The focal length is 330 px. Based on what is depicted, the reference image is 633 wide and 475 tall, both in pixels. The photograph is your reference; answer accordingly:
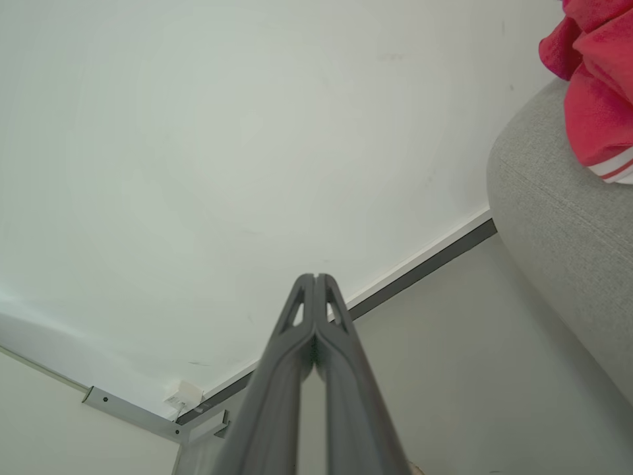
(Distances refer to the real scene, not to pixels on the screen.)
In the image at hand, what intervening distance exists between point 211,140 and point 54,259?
461 millimetres

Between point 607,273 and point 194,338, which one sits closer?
point 607,273

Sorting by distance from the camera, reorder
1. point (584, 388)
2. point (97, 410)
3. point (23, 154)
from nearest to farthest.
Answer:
point (584, 388) < point (23, 154) < point (97, 410)

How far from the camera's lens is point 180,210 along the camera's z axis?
63.1cm

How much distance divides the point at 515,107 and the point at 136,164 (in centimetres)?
67.7

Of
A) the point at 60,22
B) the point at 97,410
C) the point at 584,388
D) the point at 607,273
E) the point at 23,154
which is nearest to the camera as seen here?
the point at 607,273

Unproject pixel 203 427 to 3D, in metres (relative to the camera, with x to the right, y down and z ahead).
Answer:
(-0.292, 0.492, 0.823)

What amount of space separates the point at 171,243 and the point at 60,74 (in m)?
0.341

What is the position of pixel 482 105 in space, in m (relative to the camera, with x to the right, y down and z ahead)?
(0.283, -0.224, 0.541)

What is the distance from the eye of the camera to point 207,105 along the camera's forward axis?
52.9 cm

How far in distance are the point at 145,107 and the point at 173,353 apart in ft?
2.048

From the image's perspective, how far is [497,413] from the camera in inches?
17.61

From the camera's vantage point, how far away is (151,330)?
31.79 inches

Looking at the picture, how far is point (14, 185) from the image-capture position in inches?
23.31

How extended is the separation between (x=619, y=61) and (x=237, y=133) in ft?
1.629

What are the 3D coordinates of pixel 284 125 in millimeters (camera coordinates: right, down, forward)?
(-55, -191, 551)

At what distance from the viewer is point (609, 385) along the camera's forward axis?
378mm

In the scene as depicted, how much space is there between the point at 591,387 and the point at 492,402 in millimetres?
125

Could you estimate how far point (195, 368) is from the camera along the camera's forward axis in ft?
2.922

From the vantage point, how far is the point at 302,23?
18.61 inches

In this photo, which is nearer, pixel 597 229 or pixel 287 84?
pixel 597 229

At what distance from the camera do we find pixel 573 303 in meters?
0.265

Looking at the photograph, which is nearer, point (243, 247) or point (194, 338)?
point (243, 247)
